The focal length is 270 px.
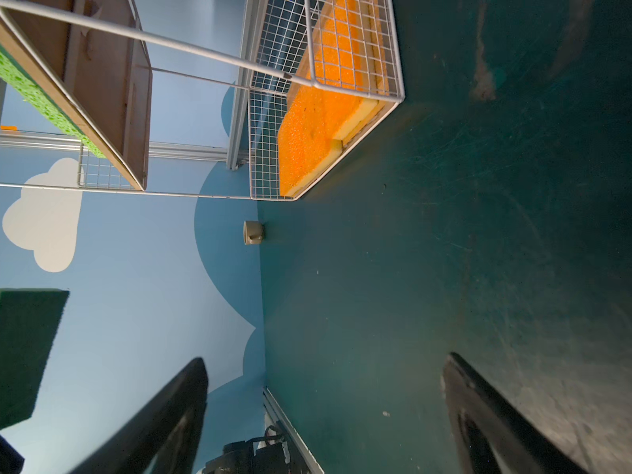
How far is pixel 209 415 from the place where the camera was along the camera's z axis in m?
0.798

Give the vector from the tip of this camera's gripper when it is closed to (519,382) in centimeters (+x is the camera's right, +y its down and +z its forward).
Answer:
(10.7, 2.9, 4.7)

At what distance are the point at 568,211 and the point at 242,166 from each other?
960mm

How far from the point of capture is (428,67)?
187mm

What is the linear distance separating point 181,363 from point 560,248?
2.968 ft

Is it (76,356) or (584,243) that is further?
(76,356)

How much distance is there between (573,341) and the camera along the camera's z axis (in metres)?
0.122

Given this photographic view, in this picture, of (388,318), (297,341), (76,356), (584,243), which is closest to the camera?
(584,243)

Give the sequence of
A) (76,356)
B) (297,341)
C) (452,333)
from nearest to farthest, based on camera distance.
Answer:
(452,333), (297,341), (76,356)

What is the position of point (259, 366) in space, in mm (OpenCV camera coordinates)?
(-176, 374, 864)

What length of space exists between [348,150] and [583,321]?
0.233 m

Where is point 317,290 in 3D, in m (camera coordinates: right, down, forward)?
(0.003, 0.072, 0.404)

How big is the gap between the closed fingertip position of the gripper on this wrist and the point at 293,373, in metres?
0.491

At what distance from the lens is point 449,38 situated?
0.170 meters

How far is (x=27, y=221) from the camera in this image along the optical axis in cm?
73.4

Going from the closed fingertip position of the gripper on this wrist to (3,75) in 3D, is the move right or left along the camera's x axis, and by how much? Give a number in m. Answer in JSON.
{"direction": "left", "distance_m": 0.202}

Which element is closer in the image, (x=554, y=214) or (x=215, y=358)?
(x=554, y=214)

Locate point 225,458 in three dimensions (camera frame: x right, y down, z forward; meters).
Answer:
(-0.159, 0.363, 0.501)

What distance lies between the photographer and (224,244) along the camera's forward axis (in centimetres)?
89.6

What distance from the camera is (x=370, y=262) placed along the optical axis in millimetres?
271

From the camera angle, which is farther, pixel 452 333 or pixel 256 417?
pixel 256 417

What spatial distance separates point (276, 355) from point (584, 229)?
663 mm

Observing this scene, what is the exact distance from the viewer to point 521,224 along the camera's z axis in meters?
0.138

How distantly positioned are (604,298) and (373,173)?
181mm

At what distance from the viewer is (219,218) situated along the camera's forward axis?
90.6 centimetres

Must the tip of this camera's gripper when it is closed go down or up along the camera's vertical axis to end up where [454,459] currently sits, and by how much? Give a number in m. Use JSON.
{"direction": "down", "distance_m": 0.096}

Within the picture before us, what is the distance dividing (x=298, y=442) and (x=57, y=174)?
3.044 feet
